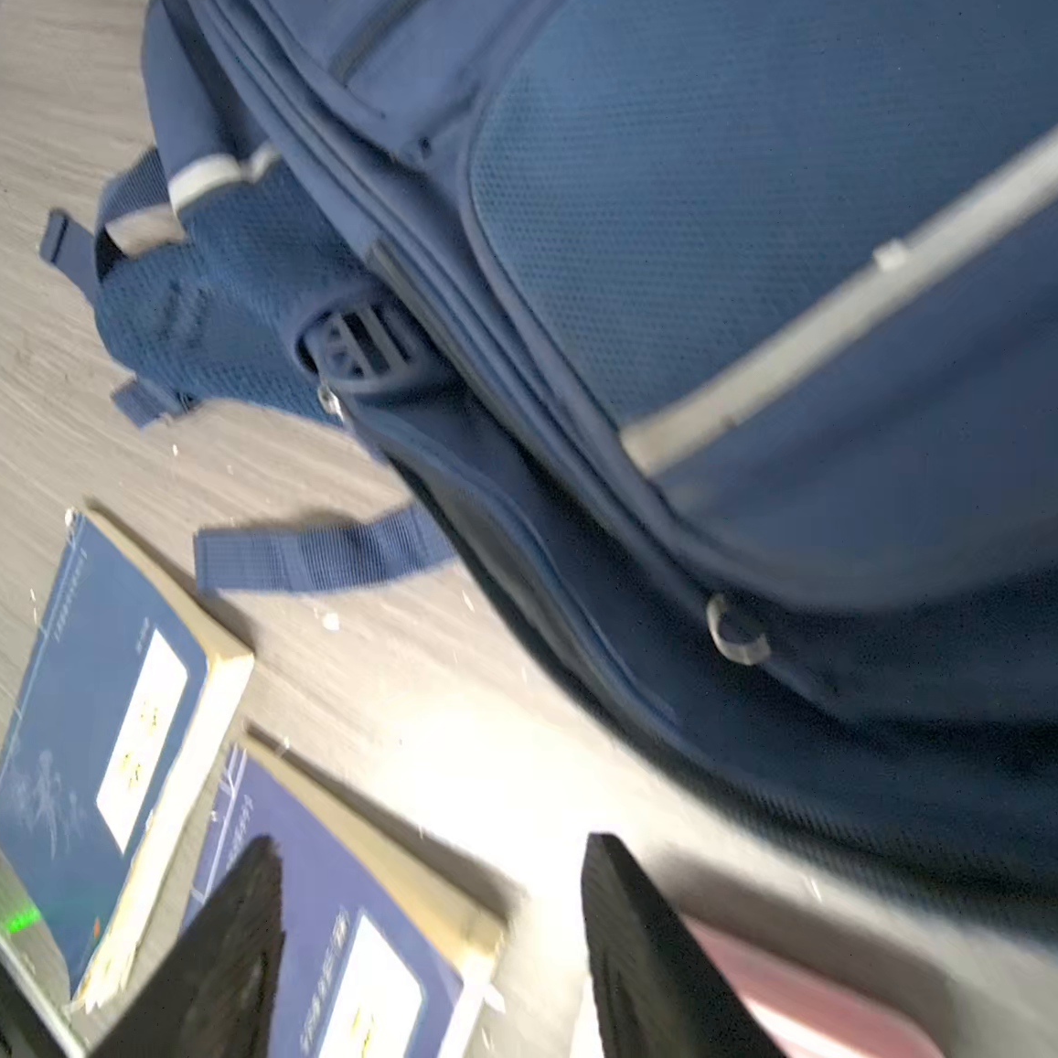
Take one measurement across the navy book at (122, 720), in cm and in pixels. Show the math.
Actual span ≈ 18.7 cm
Edge pixels: (55, 942), (166, 575)
Span in the image = √((166 - 55)² + (942 - 575)²) = 383 px
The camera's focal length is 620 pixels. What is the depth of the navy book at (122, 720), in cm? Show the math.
Depth = focal length × actual span / span in the image = 620 × 18.7 / 383 = 30.3 cm
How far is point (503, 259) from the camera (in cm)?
15.4
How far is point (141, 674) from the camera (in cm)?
28.0
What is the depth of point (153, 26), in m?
0.225
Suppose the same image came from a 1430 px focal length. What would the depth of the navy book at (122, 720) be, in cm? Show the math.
Depth = focal length × actual span / span in the image = 1430 × 18.7 / 383 = 69.8 cm
